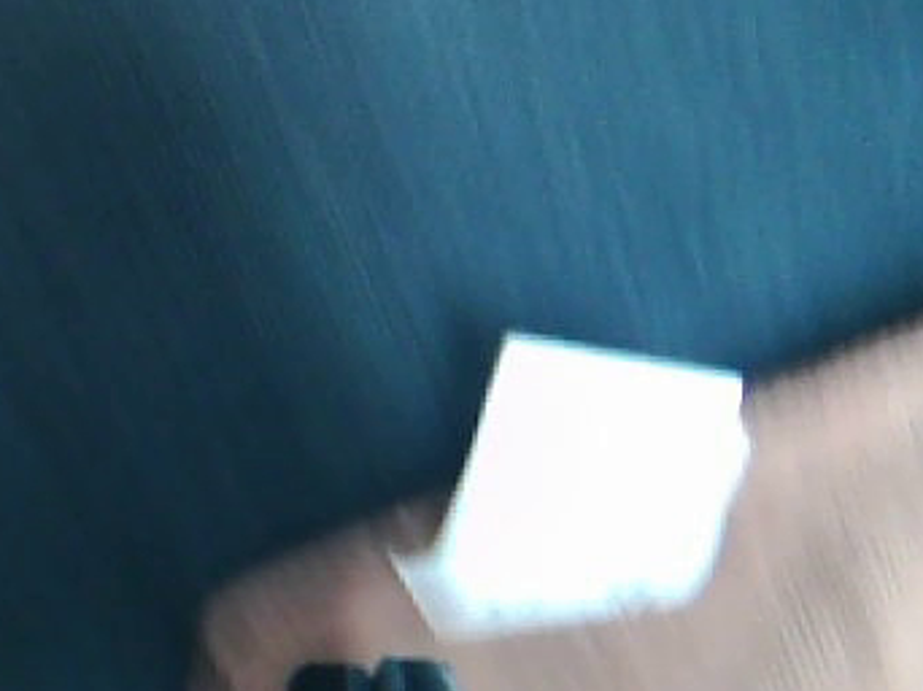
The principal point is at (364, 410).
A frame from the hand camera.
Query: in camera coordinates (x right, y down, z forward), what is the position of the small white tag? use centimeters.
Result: (3.1, 0.7, 17.2)
